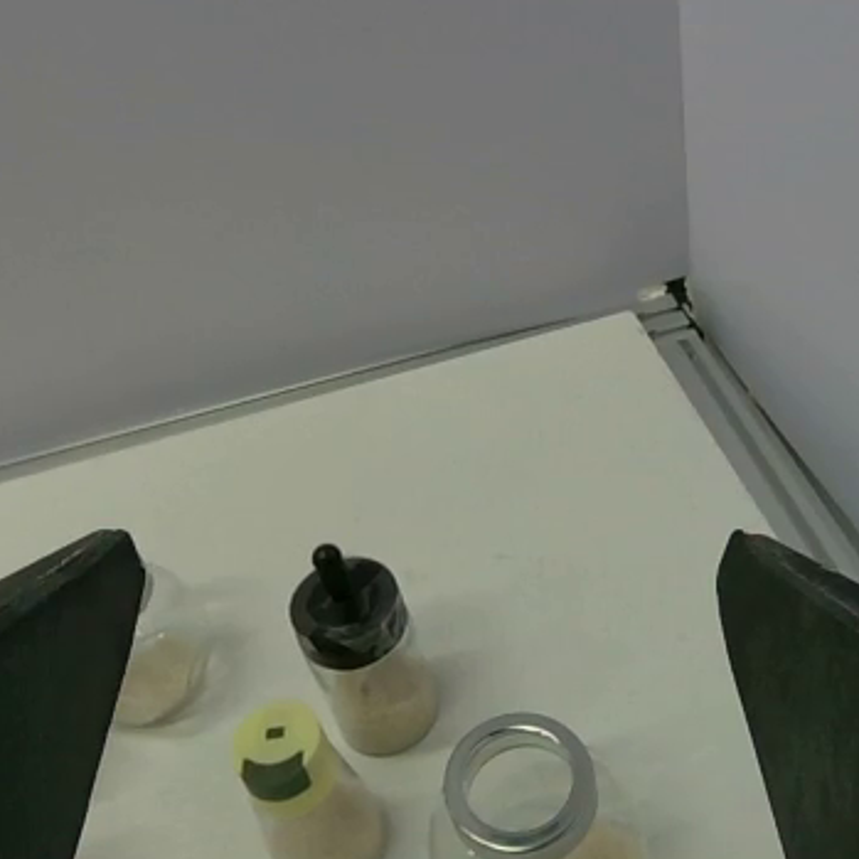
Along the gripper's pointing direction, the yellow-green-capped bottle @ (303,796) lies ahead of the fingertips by 9 cm.
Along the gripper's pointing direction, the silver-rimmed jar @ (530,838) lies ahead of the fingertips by 5 cm.
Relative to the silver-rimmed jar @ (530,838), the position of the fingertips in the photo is higher.
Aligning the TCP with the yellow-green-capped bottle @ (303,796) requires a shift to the left.
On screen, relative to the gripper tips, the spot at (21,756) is lower.
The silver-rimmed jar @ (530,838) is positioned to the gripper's right.
